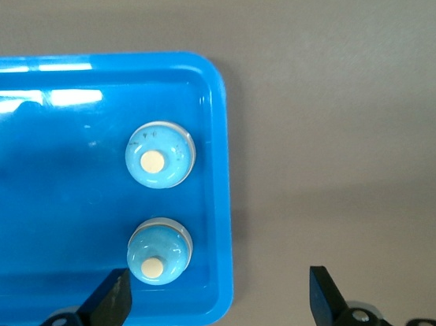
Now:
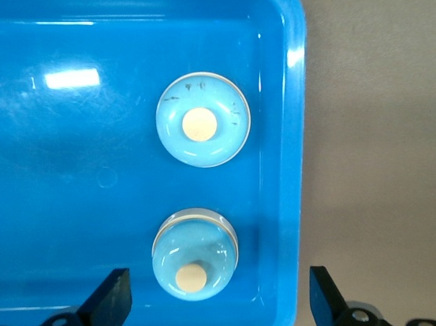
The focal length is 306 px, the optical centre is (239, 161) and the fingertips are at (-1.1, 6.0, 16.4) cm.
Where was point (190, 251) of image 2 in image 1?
[152, 248]
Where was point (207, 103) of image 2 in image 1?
[157, 146]
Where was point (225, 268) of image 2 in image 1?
[179, 260]
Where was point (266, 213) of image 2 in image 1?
[210, 218]
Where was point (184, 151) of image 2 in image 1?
[146, 179]
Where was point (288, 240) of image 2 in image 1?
[223, 240]
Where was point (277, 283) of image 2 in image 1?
[218, 272]
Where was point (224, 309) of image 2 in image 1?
[182, 292]
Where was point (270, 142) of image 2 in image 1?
[207, 169]
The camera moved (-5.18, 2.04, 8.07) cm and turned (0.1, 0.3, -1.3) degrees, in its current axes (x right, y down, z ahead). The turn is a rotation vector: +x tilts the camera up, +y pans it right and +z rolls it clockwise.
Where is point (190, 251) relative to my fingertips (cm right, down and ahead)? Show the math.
Same point in image 1: (152, 248)
Lens distortion: small
Without the rotation = (152, 248) rotated by (-0.1, -0.3, 1.3) degrees = (148, 247)
Parallax in x = 148 - 190 = -42 px
Pixels from centre = 148 - 239 = -91 px
Depth = (focal length * move right - pixels from centre * move ahead) / parallax = (306 * (-5.18) - (-91) * 8.07) / (-42) = (-1585.08 - (-734.37)) / (-42) = -850.71 / (-42) = 20.3 cm
Right of the camera = (x - centre x) * depth / focal length = (190 - 239) * 20.3 / 306 = -3.3 cm
Down from the camera = (y - centre y) * depth / focal length = (251 - 161) * 20.3 / 306 = 6.0 cm
From the fingertips = (right, down, depth) - fingertips = (-3.3, 6.0, 20.3) - (-1.1, 6.0, 16.4) = (-2.2, 0.0, 3.9) cm
Would the fingertips close on that exact spot? no
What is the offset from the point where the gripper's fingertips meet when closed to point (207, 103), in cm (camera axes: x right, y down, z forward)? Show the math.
Same point in image 1: (157, 146)
Lens distortion: small
Without the rotation = (157, 146) rotated by (-0.1, -0.3, 1.3) degrees = (156, 145)
Parallax in x = 156 - 207 = -51 px
Pixels from centre = 156 - 239 = -83 px
Depth = (focal length * move right - pixels from centre * move ahead) / parallax = (306 * (-5.18) - (-83) * 8.07) / (-51) = (-1585.08 - (-669.81)) / (-51) = -915.27 / (-51) = 17.9 cm
Right of the camera = (x - centre x) * depth / focal length = (207 - 239) * 17.9 / 306 = -1.9 cm
Down from the camera = (y - centre y) * depth / focal length = (103 - 161) * 17.9 / 306 = -3.4 cm
From the fingertips = (right, down, depth) - fingertips = (-1.9, -3.4, 17.9) - (-1.1, 6.0, 16.4) = (-0.8, -9.4, 1.5) cm
Would the fingertips close on that exact spot? no
